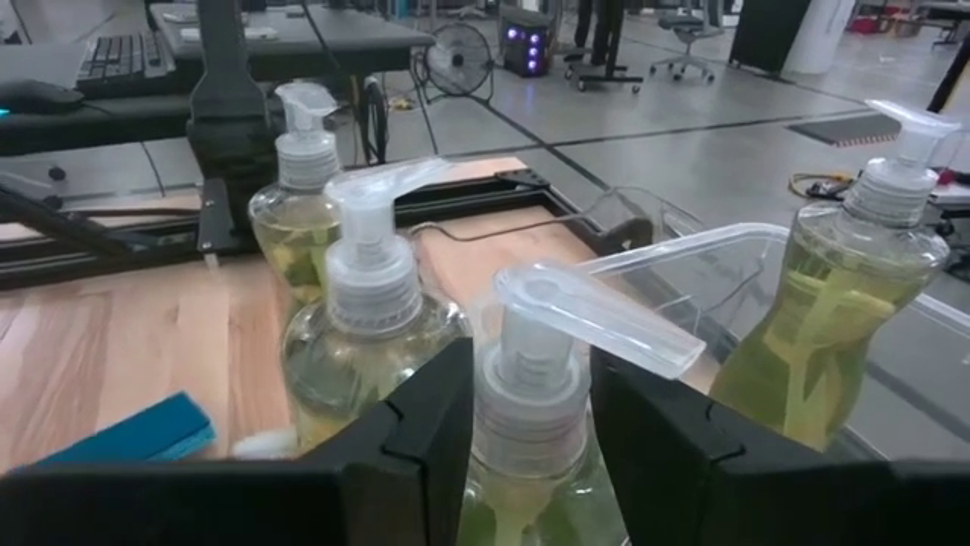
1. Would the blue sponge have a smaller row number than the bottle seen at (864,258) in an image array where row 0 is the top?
no
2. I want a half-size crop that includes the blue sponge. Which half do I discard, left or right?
right
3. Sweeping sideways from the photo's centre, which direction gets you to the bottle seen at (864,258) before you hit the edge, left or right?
right
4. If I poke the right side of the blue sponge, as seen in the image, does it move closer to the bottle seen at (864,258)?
no
